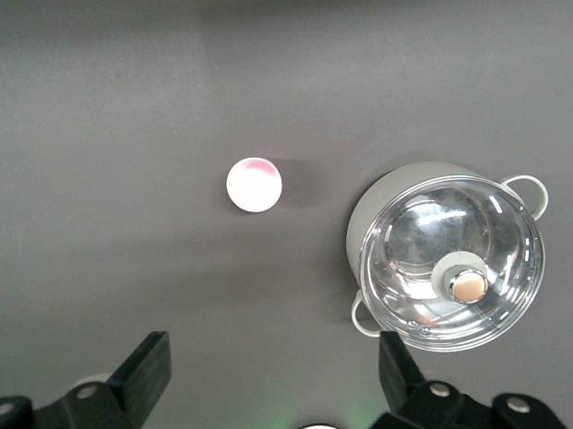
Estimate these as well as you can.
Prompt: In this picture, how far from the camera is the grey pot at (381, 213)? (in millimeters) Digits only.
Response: 458

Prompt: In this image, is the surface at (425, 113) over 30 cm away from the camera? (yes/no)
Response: yes

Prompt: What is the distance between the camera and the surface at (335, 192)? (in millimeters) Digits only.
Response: 583

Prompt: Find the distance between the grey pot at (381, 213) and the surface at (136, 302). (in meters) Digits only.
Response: 0.463

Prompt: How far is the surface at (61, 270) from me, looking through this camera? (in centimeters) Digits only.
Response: 63.2

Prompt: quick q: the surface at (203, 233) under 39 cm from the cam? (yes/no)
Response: no

